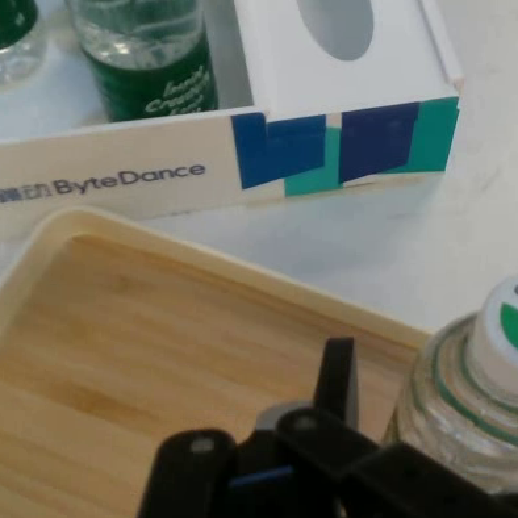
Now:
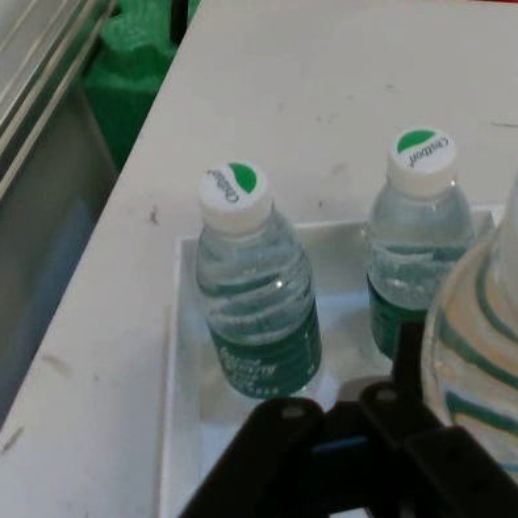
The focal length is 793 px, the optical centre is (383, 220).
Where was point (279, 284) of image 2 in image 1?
out of view
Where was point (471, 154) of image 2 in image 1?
out of view
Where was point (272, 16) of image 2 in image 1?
out of view
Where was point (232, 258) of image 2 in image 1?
out of view
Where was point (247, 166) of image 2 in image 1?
out of view
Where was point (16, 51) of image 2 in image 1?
out of view
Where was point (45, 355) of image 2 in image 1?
out of view
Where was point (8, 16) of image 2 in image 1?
out of view
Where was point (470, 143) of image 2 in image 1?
out of view
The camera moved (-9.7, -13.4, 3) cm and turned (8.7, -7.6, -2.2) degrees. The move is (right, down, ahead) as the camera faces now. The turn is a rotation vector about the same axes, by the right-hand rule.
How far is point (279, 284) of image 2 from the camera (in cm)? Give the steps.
In image 1: out of view, so can't triangulate
Estimated depth: about 38.6 cm
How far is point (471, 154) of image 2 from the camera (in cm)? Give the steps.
In image 1: out of view, so can't triangulate
Estimated depth: about 63.2 cm
